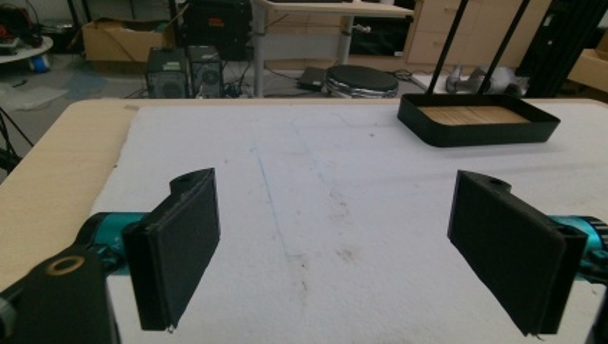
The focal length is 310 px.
Please estimate how far the surface at (247, 63) lies from the surface at (357, 58). (in feet)
3.3
Let me know the depth of the surface at (131, 29). (in feet)
7.0
Work out how far the surface at (81, 27) is from the surface at (121, 145). (in feet)
9.4
Ranking the surface at (537, 82) and the surface at (438, 155) by distance from the camera, which comes out farther?
surface at (537, 82)
So how far is the surface at (537, 82) from the surface at (438, 155)? (in feet)
4.3
Could you figure out which of the surface at (247, 63) and the surface at (121, 145) is farther away?
surface at (247, 63)
Distance of the surface at (357, 58) from camera < 20 feet?
Yes.
